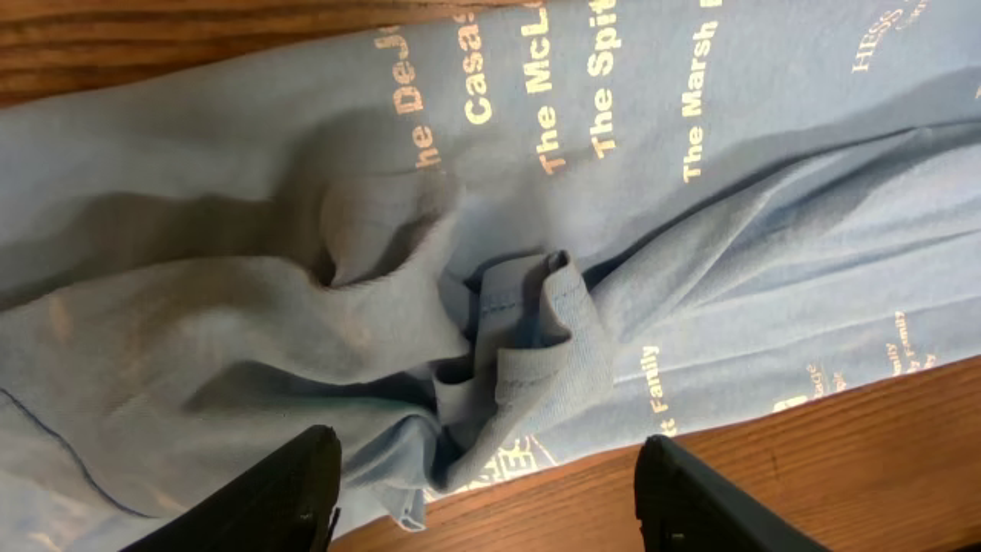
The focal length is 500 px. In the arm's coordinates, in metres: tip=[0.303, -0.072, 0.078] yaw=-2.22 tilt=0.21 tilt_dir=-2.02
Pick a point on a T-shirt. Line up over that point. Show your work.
T-shirt: at (509, 238)
Spot straight below the gripper: (439, 276)
Gap right in the picture ~ 0.025 m
Gap up in the picture ~ 0.012 m
Picture right, in the arm's axes = (cos(yaw), sin(yaw)) = (cos(-2.22), sin(-2.22)) = (-0.605, -0.797)
Picture up, in the arm's axes = (-sin(yaw), cos(yaw)) = (0.797, -0.605)
Move = gap right * picture right + gap up * picture up = 0.025 * (-0.605, -0.797) + 0.012 * (0.797, -0.605) = (-0.006, -0.027) m
Target = tip + move = (0.303, -0.072) + (-0.006, -0.027) = (0.297, -0.099) m
Distance to move = sqrt((-0.006)**2 + (-0.027)**2) = 0.028 m
Lined up before moving (within 0.02 m)? 0.028 >= 0.02, so no
